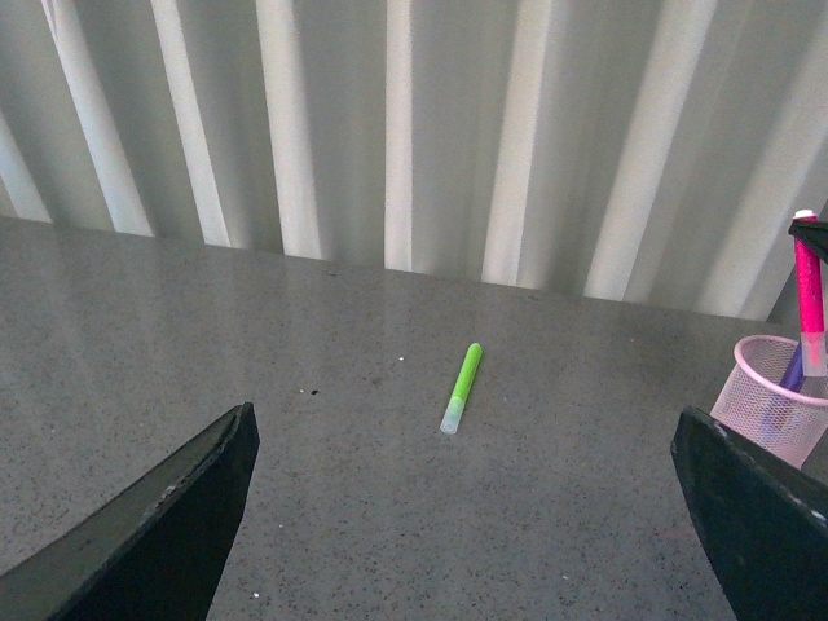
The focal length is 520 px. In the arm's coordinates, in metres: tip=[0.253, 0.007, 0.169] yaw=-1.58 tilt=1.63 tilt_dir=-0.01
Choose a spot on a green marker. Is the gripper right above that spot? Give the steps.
Green marker: at (453, 414)
Where the gripper would land: below the picture
Offset right in the picture ≈ 0.035 m
Offset up in the picture ≈ 0.314 m
Picture right, in the arm's axes = (cos(yaw), sin(yaw)) = (cos(-1.58), sin(-1.58)) = (-0.009, -1.000)
Picture up, in the arm's axes = (-sin(yaw), cos(yaw)) = (1.000, -0.009)
Move = offset right × picture right + offset up × picture up = 0.035 × (-0.009, -1.000) + 0.314 × (1.000, -0.009) = (0.314, -0.038) m
Target = tip + move = (0.253, 0.007) + (0.314, -0.038) = (0.567, -0.031) m
Length of the move = √(0.314² + (-0.038)²) = 0.316 m
Lined up (within 0.02 m)? 0.316 ≥ 0.02, so no
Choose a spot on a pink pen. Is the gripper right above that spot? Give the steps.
Pink pen: at (809, 281)
Where the gripper would land: below the picture
Offset right in the picture ≈ 0.280 m
Offset up in the picture ≈ 0.261 m
Picture right, in the arm's axes = (cos(yaw), sin(yaw)) = (cos(-1.58), sin(-1.58)) = (-0.009, -1.000)
Picture up, in the arm's axes = (-sin(yaw), cos(yaw)) = (1.000, -0.009)
Move = offset right × picture right + offset up × picture up = 0.280 × (-0.009, -1.000) + 0.261 × (1.000, -0.009) = (0.258, -0.282) m
Target = tip + move = (0.253, 0.007) + (0.258, -0.282) = (0.511, -0.275) m
Length of the move = √(0.258² + (-0.282)²) = 0.382 m
Lined up (within 0.02 m)? 0.382 ≥ 0.02, so no
